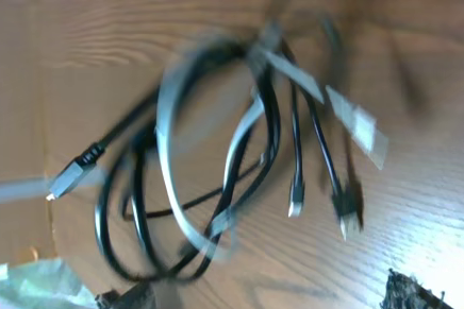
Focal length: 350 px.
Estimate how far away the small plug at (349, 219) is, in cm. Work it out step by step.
Real size ≈ 3.3 cm
Edge pixels: (341, 191), (354, 235)
Size in the image = √((354 - 341)² + (235 - 191)²) = 46 px
Distance from the camera = focal length × real size / size in the image = 350 × 3.3 / 46 = 25.1 cm
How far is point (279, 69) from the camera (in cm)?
27.9
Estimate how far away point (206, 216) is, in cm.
37.9
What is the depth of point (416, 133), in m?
0.211
